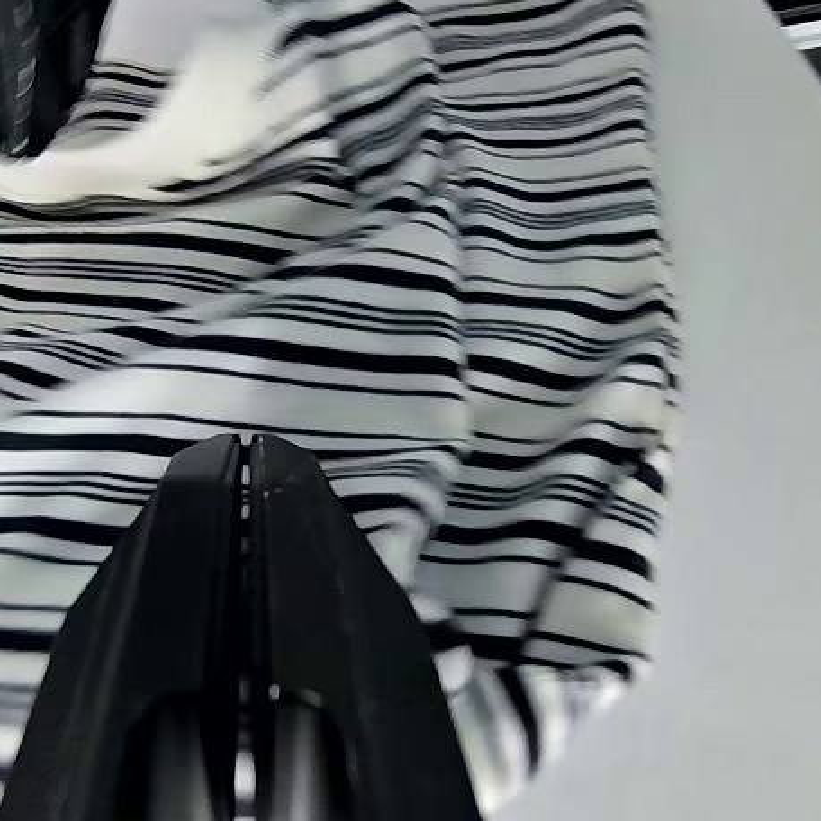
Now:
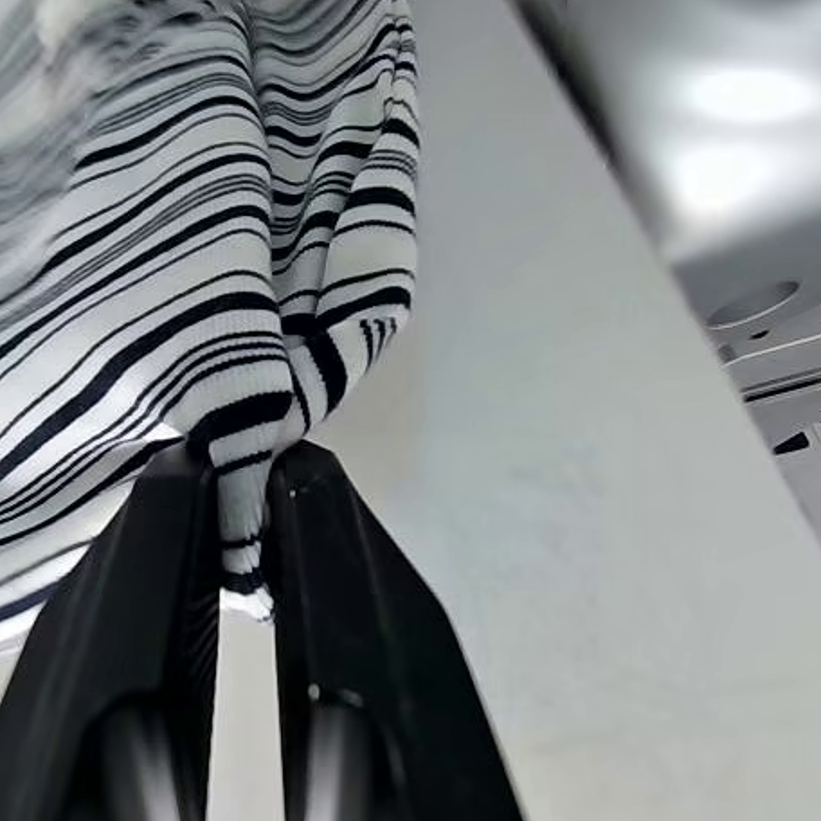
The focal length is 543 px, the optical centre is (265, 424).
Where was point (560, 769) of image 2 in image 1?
out of view
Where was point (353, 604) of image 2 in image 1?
on the gripper
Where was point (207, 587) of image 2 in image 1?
on the gripper
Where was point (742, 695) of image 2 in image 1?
out of view
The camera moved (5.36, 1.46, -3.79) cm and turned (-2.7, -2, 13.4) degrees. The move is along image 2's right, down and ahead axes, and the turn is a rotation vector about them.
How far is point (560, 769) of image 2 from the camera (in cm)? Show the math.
Match in image 1: out of view, so can't triangulate
Depth ≈ 10.9 cm
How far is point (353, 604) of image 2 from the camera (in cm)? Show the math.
Match in image 1: it moves with the camera, so can't triangulate
Depth ≈ 6.1 cm
